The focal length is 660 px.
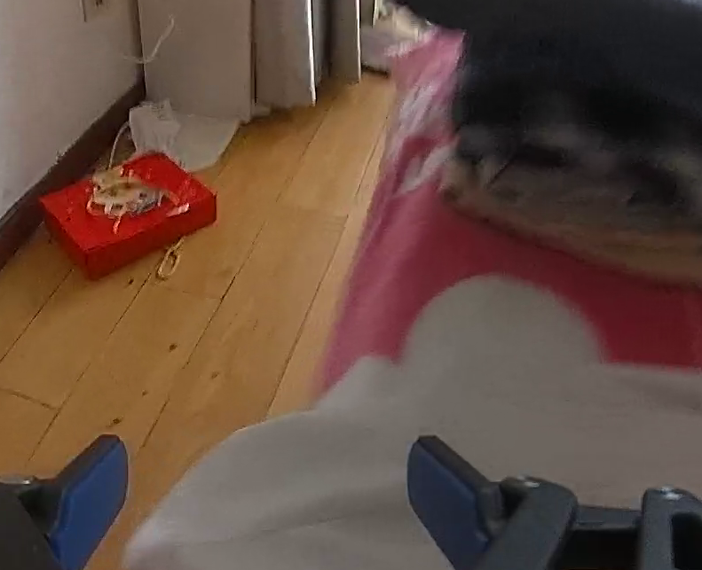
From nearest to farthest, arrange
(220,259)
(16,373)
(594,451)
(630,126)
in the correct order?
(594,451), (630,126), (16,373), (220,259)

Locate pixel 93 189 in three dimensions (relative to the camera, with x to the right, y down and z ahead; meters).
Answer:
(-0.436, -0.166, 1.056)

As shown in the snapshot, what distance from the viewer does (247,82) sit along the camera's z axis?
1.267 meters

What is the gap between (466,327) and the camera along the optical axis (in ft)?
1.015

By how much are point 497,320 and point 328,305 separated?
2.297 ft

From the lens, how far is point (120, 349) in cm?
89.2

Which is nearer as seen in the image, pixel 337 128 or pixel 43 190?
pixel 43 190

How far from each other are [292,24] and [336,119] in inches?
9.67

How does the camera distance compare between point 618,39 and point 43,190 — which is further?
point 43,190

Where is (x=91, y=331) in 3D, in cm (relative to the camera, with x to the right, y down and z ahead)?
(-37.6, 6.9, 90.7)

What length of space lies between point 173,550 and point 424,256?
0.637 ft

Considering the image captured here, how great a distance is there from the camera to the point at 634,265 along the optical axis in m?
0.337

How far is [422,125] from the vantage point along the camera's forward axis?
17.03 inches

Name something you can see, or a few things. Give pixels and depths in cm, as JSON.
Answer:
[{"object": "red box", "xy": [129, 213], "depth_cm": 102.1}, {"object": "small white cabinet", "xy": [193, 35], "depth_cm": 120.8}]

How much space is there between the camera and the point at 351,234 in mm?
1129

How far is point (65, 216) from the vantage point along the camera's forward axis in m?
0.995

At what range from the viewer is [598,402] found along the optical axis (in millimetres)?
264

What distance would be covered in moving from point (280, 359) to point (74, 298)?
33.8 centimetres
